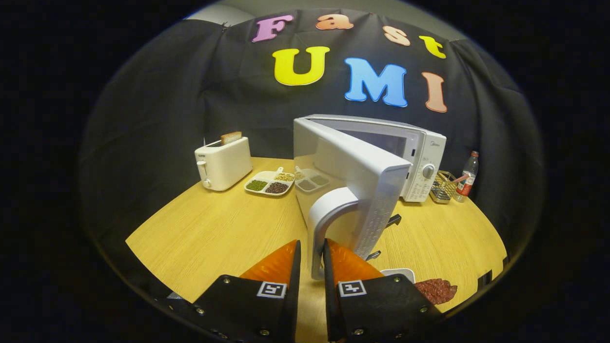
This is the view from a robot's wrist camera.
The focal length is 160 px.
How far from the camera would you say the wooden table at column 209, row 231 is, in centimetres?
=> About 32.2 cm.
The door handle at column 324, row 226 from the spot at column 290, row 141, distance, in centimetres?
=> About 75.2 cm.
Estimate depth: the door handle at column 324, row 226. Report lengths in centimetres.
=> About 11.7 cm.
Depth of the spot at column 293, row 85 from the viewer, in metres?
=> About 0.724 m.
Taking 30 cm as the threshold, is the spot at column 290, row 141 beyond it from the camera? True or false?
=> True.
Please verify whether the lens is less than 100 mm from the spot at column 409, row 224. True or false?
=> False.
